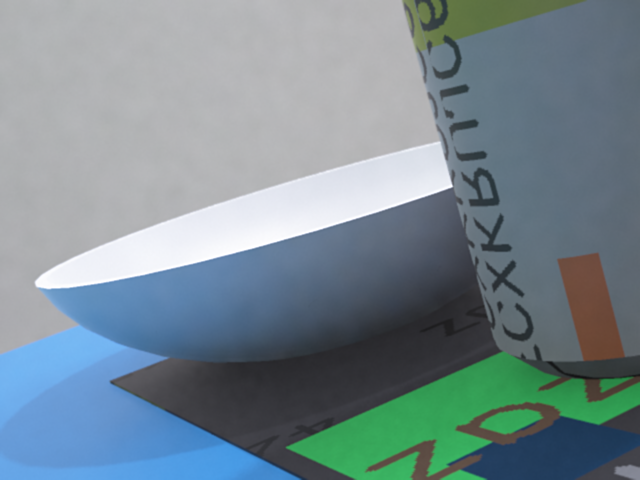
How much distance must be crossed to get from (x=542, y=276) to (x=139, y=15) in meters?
2.973

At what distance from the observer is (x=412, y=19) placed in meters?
0.206

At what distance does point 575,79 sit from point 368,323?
0.100m

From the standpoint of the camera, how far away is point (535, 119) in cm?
18.6

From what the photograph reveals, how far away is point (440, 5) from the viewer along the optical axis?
193 mm

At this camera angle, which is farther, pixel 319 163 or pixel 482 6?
pixel 319 163

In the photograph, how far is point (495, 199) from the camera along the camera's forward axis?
7.78 inches

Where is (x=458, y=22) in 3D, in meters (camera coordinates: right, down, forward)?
(0.025, -0.039, 0.191)

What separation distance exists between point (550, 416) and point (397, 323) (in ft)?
0.294

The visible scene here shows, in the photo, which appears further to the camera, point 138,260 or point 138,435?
point 138,260

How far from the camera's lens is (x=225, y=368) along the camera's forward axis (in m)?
0.297

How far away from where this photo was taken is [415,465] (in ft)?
0.603

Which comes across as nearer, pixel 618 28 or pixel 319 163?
pixel 618 28

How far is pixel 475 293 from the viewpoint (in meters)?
0.299

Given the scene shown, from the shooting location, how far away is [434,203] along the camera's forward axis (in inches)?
9.39

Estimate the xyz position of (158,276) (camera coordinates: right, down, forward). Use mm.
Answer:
(-37, 8, 243)

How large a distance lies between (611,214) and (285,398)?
0.317 feet
